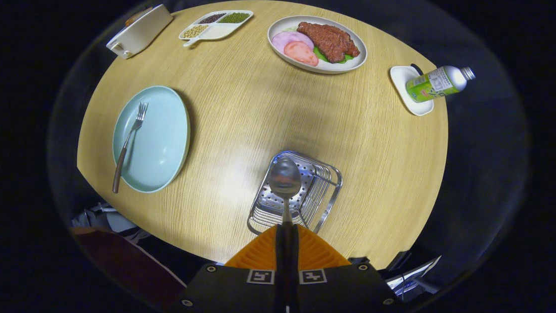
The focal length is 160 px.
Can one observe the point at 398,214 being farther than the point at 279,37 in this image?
Yes

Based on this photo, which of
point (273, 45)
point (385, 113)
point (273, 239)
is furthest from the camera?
point (385, 113)

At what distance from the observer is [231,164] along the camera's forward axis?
251 millimetres

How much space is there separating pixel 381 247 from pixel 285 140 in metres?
0.342

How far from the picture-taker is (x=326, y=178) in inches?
9.95

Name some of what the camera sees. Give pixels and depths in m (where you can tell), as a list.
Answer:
- wire cutlery holder (296, 193)
- plate (163, 142): 0.240 m
- fork (118, 172)

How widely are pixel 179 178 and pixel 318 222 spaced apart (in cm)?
25.5

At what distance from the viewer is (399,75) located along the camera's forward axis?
249 millimetres

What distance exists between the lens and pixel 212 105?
0.249 m

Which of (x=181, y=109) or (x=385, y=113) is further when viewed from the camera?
(x=385, y=113)

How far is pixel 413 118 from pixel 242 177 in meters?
0.374

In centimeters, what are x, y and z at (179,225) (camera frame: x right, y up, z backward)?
(-19.0, -14.9, -24.6)

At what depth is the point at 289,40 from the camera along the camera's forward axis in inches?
9.17

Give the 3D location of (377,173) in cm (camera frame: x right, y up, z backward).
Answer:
(17.8, -3.4, -25.7)

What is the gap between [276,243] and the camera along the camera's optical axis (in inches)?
4.00

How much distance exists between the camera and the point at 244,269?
0.066m

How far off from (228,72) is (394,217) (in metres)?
0.461

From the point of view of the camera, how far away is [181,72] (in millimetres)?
244
